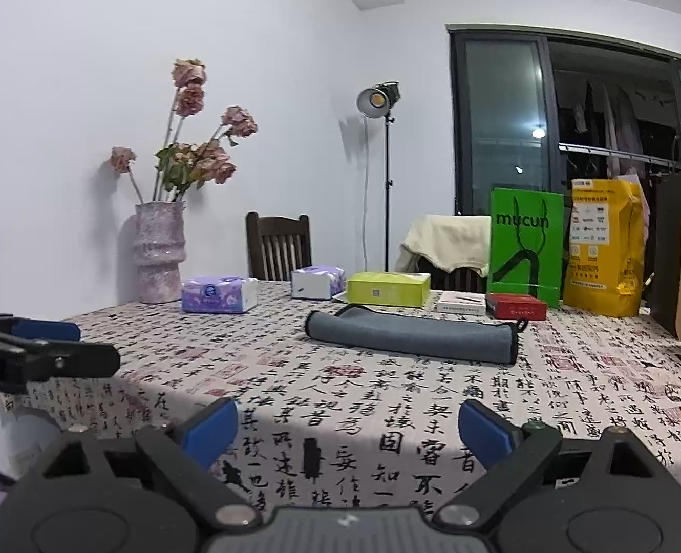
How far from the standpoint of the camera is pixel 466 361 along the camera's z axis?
0.448m

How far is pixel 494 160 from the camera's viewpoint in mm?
2219

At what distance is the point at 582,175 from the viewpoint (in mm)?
2668

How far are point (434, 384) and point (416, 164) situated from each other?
82.04 inches

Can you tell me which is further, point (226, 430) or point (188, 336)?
point (188, 336)

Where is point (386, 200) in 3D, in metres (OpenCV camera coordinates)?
(0.264, -0.437, 2.158)

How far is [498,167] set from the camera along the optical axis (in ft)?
7.268

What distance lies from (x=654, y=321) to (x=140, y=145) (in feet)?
4.359

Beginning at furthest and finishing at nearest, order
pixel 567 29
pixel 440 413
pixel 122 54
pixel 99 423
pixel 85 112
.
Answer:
1. pixel 567 29
2. pixel 122 54
3. pixel 85 112
4. pixel 99 423
5. pixel 440 413

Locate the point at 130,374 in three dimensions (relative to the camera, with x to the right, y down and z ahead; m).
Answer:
(-0.250, 0.110, 0.391)

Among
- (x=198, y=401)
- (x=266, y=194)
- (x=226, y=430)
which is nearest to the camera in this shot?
(x=226, y=430)

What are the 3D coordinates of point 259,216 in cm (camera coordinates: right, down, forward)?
(-30.7, -23.0, 141.2)

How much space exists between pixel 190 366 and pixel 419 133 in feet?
7.155

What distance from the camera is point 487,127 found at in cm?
220.2

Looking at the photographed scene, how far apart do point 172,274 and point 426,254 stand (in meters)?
1.138

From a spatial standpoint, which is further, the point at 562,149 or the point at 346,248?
the point at 562,149

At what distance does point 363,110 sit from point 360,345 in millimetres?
1788

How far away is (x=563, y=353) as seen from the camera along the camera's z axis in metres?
0.459

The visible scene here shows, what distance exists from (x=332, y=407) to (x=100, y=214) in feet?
2.518

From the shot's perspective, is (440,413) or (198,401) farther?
(198,401)

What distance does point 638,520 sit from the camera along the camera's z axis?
0.039 m

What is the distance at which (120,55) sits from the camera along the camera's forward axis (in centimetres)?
74.1

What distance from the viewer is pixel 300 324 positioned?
0.635 metres
